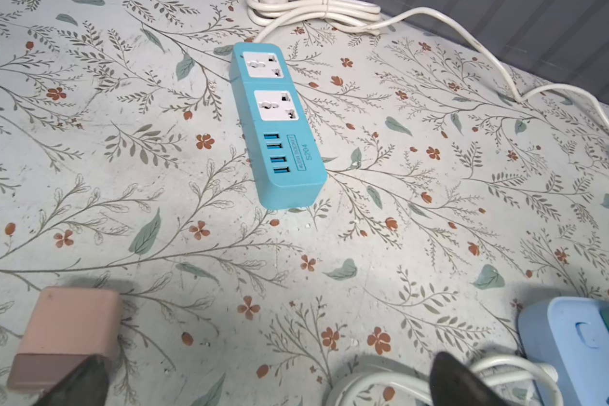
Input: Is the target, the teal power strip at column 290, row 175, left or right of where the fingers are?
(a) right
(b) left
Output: a
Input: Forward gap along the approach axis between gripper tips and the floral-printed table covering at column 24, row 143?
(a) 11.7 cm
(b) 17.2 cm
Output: b
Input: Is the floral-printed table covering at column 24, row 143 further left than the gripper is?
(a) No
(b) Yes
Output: b
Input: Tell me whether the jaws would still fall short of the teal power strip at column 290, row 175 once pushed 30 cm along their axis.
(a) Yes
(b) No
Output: b
